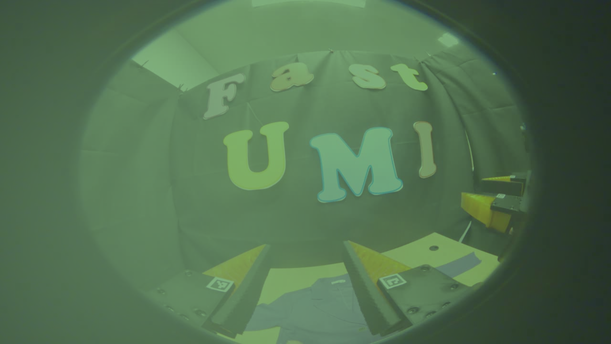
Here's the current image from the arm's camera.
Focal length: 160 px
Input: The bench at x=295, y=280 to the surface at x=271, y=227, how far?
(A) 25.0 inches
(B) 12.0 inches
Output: B
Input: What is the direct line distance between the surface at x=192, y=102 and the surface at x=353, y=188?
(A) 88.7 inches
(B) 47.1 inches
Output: B
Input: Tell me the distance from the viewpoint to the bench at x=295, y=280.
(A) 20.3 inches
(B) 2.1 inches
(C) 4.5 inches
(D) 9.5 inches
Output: A
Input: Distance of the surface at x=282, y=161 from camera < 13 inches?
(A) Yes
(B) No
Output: B
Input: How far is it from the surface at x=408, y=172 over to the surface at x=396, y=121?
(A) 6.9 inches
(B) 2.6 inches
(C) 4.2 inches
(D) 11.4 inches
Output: D
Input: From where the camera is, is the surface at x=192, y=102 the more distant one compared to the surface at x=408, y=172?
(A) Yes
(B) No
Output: A
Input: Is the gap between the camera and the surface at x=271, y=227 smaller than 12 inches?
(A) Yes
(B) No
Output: B
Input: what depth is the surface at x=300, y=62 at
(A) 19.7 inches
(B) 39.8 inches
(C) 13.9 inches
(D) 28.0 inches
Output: D
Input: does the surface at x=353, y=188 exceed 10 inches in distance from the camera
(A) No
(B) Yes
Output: B
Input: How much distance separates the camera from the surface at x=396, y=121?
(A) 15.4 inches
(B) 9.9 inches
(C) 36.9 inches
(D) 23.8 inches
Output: D
